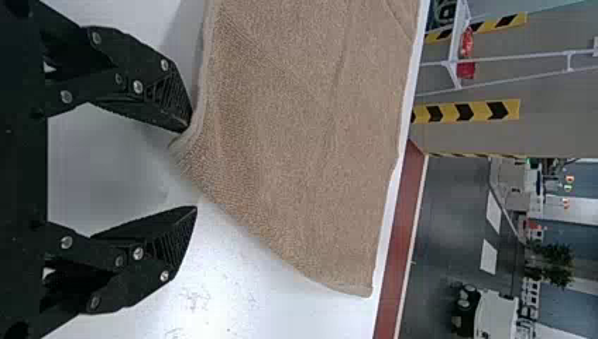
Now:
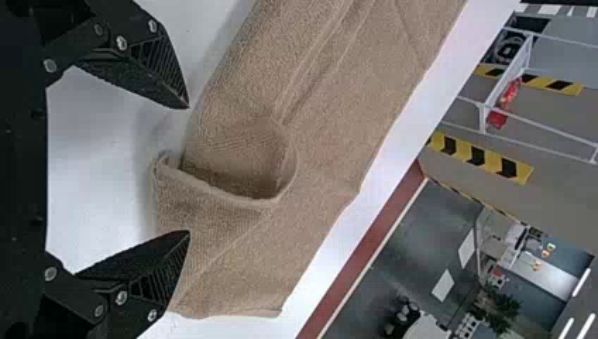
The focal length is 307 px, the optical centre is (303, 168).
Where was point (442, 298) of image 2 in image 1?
[493, 271]
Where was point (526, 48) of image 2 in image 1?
[462, 2]
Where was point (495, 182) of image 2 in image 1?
[492, 128]
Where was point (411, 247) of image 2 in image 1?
[441, 229]
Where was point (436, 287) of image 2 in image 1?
[482, 261]
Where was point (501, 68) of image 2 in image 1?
[448, 28]
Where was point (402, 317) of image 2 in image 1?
[464, 303]
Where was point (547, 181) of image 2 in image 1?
[539, 105]
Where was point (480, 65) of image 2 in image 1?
[427, 34]
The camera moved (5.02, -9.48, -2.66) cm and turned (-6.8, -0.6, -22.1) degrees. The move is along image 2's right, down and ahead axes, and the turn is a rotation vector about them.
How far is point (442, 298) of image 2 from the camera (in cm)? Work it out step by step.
In image 1: (493, 271)
Lens distortion: small
With the camera's turn undone = (493, 271) rotated by (6.8, 0.6, 22.1) degrees = (445, 294)
Disparity in y = 294 - 298 = -4 px, too small to triangulate
Estimated depth ≈ 692.5 cm
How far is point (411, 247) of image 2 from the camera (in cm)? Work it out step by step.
In image 1: (441, 229)
Lens distortion: small
With the camera's turn undone = (441, 229) rotated by (6.8, 0.6, 22.1) degrees = (416, 240)
Disparity in y = 240 - 247 = -7 px, too small to triangulate
Estimated depth ≈ 364.8 cm
